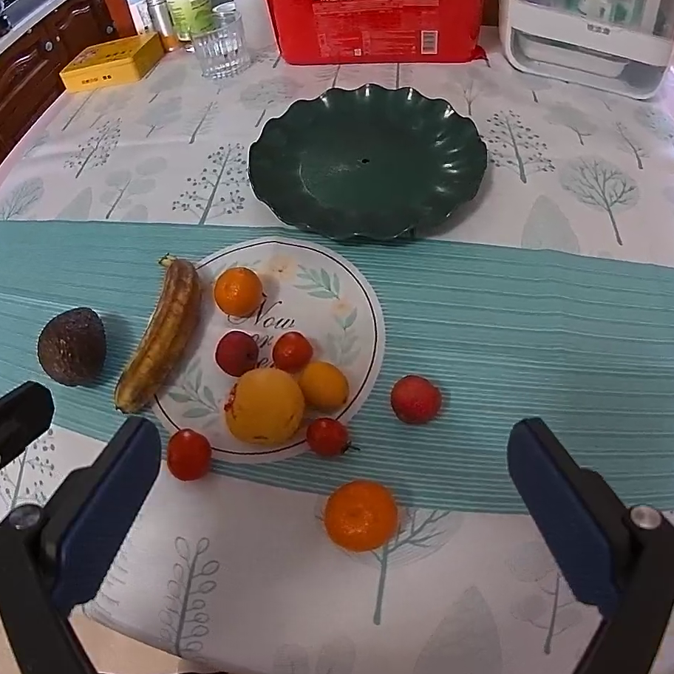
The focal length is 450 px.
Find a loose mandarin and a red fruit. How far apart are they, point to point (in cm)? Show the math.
Loose mandarin: at (360, 515), depth ≈ 24.6 cm
Red fruit: at (415, 399), depth ≈ 28.8 cm
Difference in the image plane ≈ 7.3 cm
Depth difference = 28.8 − 24.6 = 4.2 cm
Distance = √(difference in the image plane² + depth difference²) = √(7.3² + 4.2²) = 8.4 cm
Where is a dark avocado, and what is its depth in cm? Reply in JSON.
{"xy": [72, 345], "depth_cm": 31.8}
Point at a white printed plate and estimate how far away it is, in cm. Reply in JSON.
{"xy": [355, 295], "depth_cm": 37.4}
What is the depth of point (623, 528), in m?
0.067
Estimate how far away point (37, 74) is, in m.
1.295
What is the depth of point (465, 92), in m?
0.528
